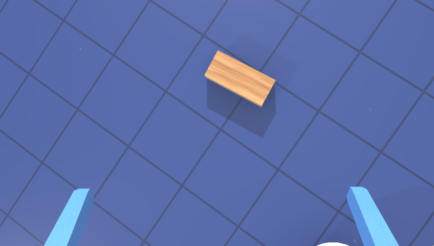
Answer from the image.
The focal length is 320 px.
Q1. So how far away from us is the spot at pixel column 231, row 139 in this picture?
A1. 0.213 metres

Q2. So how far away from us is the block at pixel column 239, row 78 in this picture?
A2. 0.203 metres

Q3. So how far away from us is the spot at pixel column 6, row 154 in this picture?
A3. 0.231 metres

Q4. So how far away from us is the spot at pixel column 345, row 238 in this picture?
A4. 0.202 metres

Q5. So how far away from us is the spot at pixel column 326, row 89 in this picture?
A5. 0.207 metres

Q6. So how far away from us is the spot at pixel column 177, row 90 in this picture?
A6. 0.218 metres

